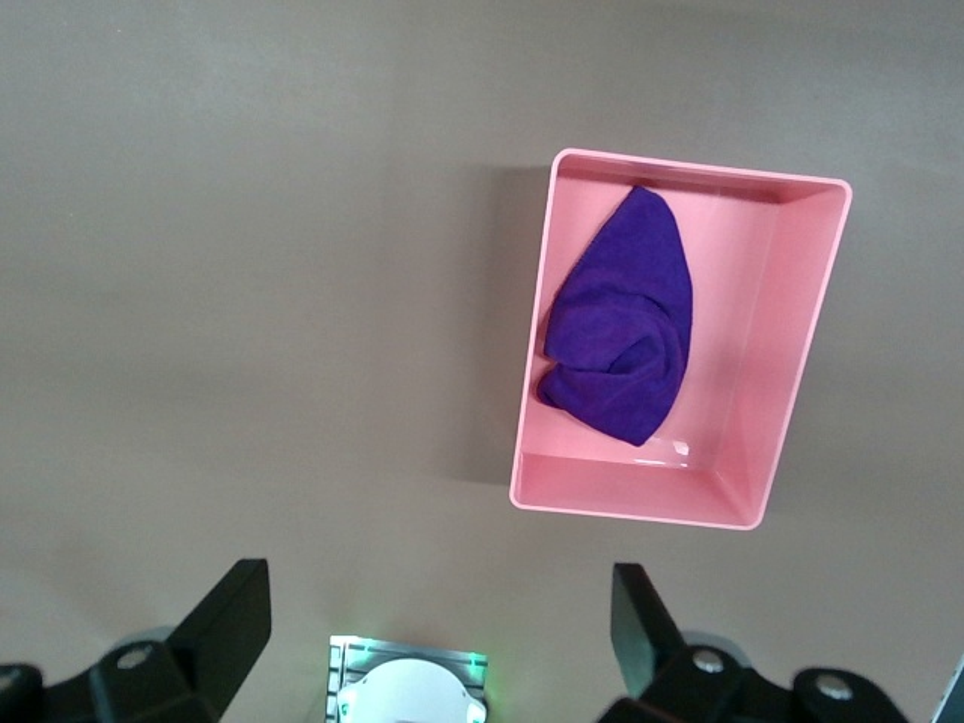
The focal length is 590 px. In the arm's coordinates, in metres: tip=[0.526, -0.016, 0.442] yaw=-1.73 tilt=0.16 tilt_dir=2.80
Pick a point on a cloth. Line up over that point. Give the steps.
Cloth: pixel (621, 320)
Going straight down, the gripper lands at: (482, 304)
Gap right in the picture ≈ 0.133 m
Gap up in the picture ≈ -0.010 m
Picture right, in the arm's axes = (cos(yaw), sin(yaw)) = (cos(-1.73), sin(-1.73)) = (-0.159, -0.987)
Picture up, in the arm's axes = (-sin(yaw), cos(yaw)) = (0.987, -0.159)
Move = gap right * picture right + gap up * picture up = 0.133 * (-0.159, -0.987) + (-0.010) * (0.987, -0.159) = (-0.031, -0.130) m
New position = tip + move = (0.526, -0.016) + (-0.031, -0.130) = (0.495, -0.146) m
Distance to move = sqrt((-0.031)^2 + (-0.130)^2) = 0.134 m
Lined up before moving (within 0.02 m)? 0.134 >= 0.02, so no
